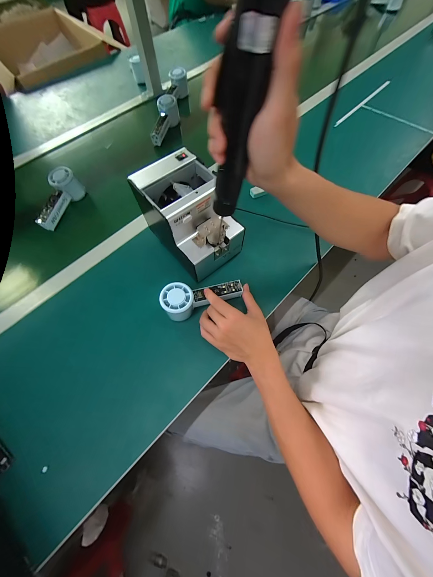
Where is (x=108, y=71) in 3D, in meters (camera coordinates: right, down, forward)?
(-0.416, -0.835, 0.795)

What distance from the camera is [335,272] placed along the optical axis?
0.894m

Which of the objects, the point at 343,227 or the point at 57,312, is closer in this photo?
the point at 343,227

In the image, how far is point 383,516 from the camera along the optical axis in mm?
185

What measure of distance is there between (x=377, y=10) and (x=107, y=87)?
4.358 ft

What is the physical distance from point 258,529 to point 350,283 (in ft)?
3.460

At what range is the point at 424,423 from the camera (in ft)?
0.560

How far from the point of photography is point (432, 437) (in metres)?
0.162

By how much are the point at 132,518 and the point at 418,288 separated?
3.866 feet

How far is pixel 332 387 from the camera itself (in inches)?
11.60

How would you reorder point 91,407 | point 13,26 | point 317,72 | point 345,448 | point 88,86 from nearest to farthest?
point 345,448, point 91,407, point 88,86, point 13,26, point 317,72

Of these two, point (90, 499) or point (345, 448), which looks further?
point (90, 499)

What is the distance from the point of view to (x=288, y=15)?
0.447 feet

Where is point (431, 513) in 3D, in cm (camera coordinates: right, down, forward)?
(15.7, 16.4, 15.1)

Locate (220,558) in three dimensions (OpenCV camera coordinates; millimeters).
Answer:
(15, 984, 753)

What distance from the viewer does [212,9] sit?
3.368 feet

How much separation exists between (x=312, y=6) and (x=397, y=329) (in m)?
1.541

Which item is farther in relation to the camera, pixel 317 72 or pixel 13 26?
pixel 317 72

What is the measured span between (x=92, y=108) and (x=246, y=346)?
0.921 m

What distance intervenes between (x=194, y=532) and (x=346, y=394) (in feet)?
3.271

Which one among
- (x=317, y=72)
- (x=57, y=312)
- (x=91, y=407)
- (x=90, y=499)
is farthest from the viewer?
(x=317, y=72)

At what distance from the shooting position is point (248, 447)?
0.481 meters

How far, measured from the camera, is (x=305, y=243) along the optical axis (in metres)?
0.461
